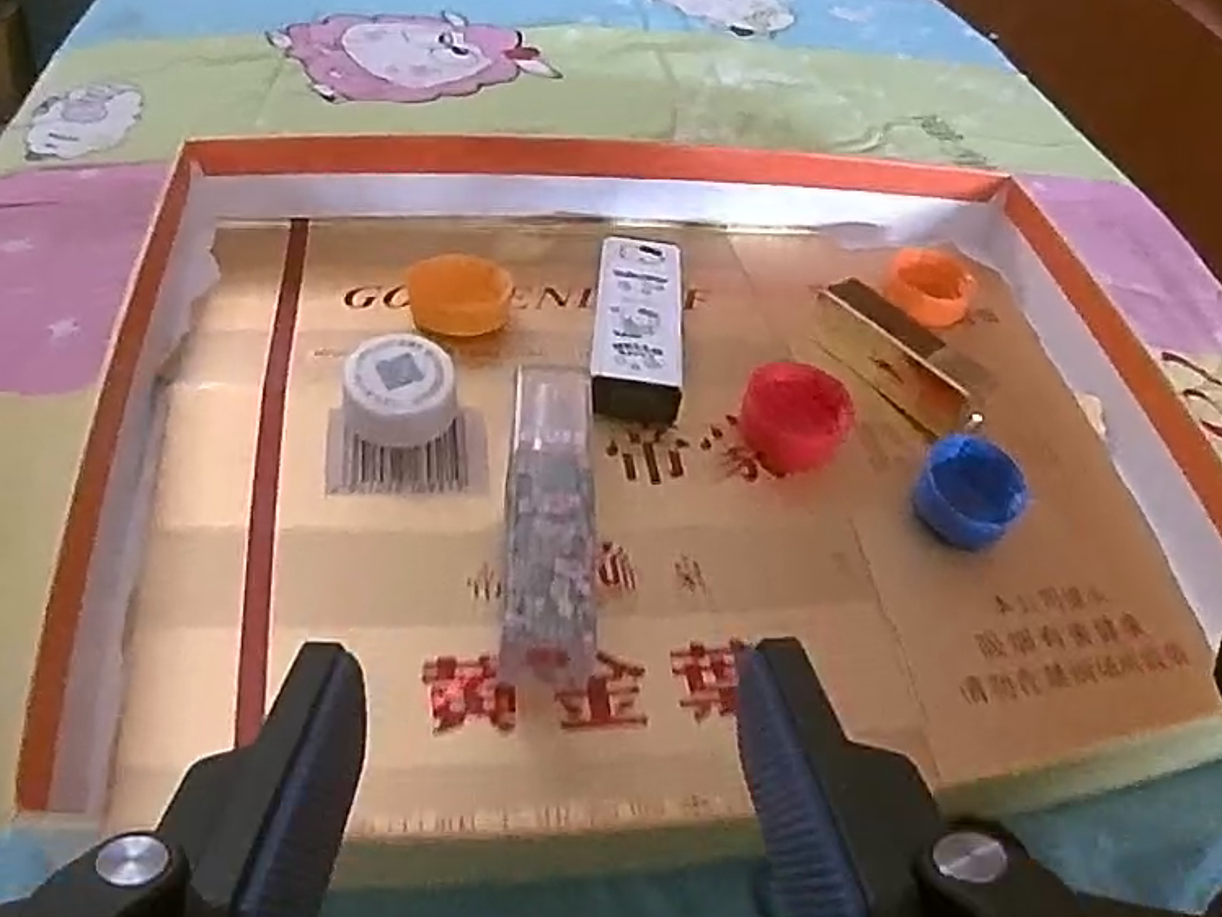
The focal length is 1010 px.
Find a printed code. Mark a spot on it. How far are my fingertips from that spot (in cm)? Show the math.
Where the fingertips would meet: at (557, 668), depth ~ 13.1 cm
Printed code: at (354, 470), depth ~ 24.7 cm
Ahead = object depth - fingertip depth = 24.7 - 13.1 = 11.6 cm
Right of the fingertips ~ -5.1 cm
Down from the fingertips ~ -1.9 cm
Total distance = sqrt(ahead**2 + right**2 + down**2) = sqrt(11.6**2 + (-5.1)**2 + (-1.9)**2) = 12.8 cm
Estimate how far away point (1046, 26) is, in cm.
84.1
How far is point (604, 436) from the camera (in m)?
0.27
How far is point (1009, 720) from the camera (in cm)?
21.5
